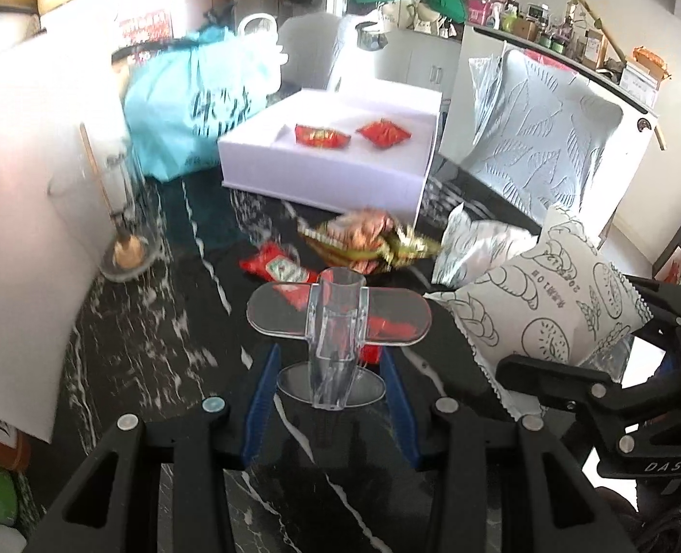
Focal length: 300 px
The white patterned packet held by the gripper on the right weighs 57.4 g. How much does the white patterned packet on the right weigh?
57.4 g

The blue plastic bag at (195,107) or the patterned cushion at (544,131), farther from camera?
the patterned cushion

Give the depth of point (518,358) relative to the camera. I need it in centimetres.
10.7 cm

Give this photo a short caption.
Robot gripper at a cluttered marbled table

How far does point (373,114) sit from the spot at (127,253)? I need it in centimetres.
38.9 cm

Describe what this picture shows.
A black robotic gripper with blue tips reaches towards a clear winged object on a dark marbled table, with red and gold packets, a white box, a turquoise bag and a glass around it.

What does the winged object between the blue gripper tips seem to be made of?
Clear plastic

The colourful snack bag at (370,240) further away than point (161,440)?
yes

